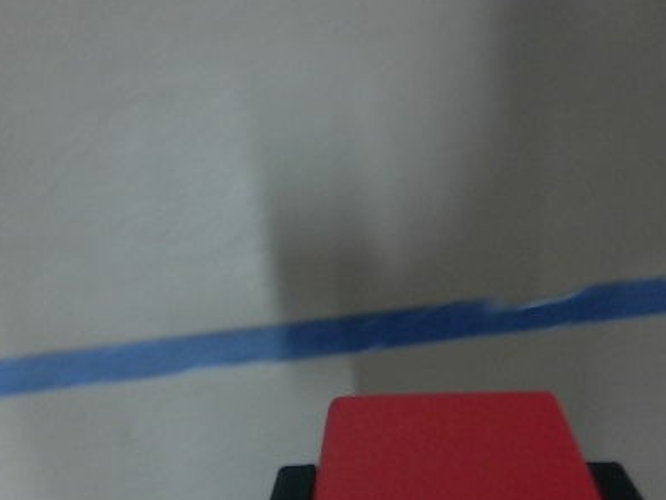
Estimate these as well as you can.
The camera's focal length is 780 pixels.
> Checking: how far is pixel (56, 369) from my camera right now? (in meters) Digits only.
0.204
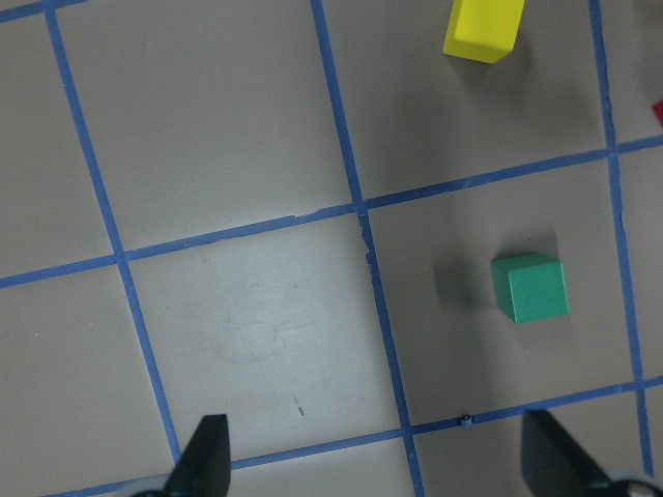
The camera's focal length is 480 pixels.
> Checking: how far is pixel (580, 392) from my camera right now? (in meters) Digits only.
0.489
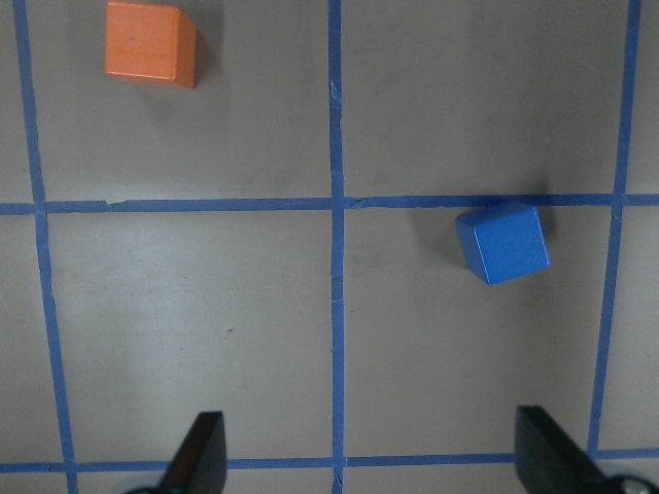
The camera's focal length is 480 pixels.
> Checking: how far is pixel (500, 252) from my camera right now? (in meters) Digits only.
0.354
